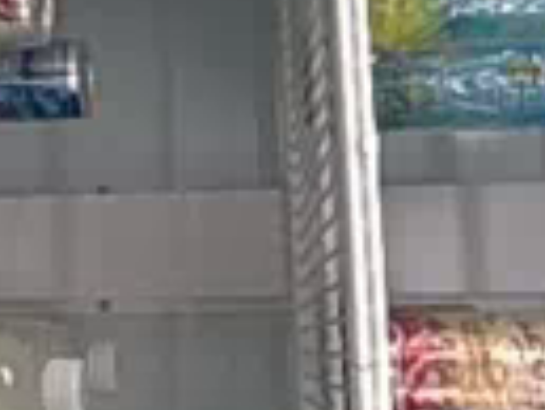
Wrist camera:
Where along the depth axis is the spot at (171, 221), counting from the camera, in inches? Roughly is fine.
29 in
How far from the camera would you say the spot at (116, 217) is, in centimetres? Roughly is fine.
73 cm
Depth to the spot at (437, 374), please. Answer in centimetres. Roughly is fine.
41 cm
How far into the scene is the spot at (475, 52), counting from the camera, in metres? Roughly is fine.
0.59 m
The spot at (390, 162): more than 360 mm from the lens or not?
yes
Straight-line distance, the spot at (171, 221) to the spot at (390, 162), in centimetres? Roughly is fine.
18 cm
